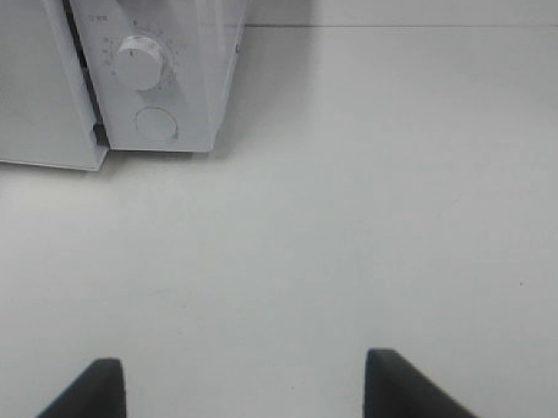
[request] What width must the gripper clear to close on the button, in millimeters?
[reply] I'd estimate 34 millimeters.
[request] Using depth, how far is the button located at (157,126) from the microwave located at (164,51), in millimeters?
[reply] Looks like 69 millimeters.
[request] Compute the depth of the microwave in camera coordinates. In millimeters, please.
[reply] Looks like 447 millimeters.
